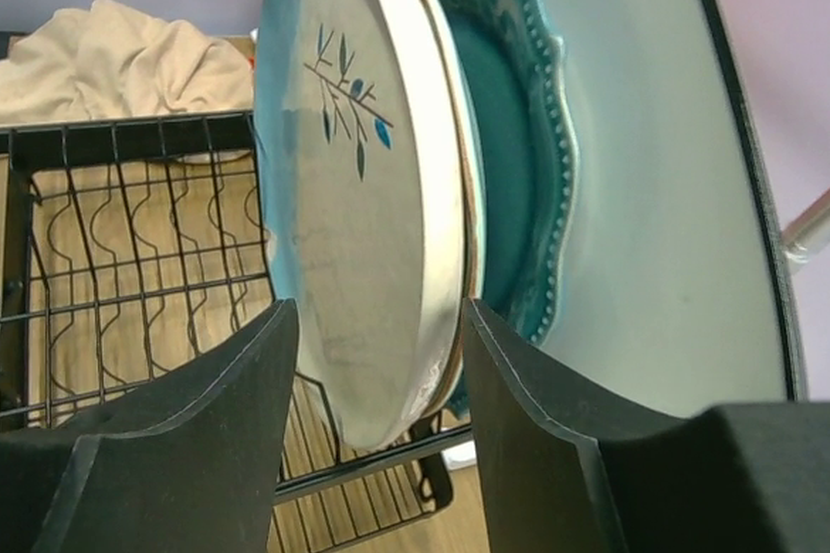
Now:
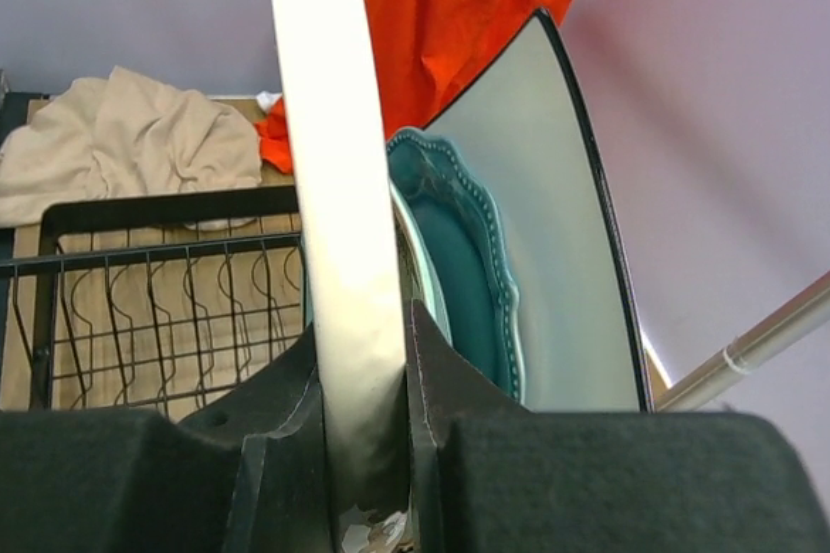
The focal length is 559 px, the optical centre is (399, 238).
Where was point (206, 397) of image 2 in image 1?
[197, 338]
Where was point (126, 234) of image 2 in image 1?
[108, 170]
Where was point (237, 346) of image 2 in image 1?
[231, 281]
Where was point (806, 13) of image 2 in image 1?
out of view
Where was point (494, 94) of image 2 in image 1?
out of view
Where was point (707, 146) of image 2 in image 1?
[746, 56]
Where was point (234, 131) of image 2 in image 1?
[227, 62]
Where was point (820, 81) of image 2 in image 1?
out of view
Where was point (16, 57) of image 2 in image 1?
out of view
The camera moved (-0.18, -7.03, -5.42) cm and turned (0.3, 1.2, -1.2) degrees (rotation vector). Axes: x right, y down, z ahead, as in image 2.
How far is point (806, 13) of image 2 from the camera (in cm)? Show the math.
Same point in image 1: out of view, so can't triangulate
Depth ≈ 50.7 cm
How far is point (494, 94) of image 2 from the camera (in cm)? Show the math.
Same point in image 1: out of view, so can't triangulate
Depth ≈ 23.6 cm
